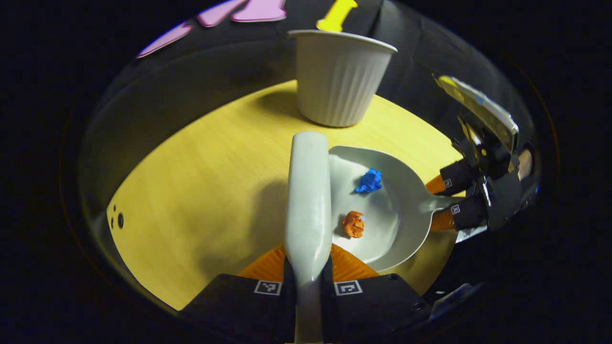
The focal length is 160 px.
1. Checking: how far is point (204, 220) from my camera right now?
0.191 m
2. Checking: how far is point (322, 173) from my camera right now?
0.129 m
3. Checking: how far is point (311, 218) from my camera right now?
0.109 m
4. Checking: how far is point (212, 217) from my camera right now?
0.195 m
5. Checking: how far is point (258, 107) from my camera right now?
0.352 m
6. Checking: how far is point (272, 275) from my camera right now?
0.080 m
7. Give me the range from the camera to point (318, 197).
0.117 m
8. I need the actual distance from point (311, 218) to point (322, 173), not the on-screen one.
0.044 m
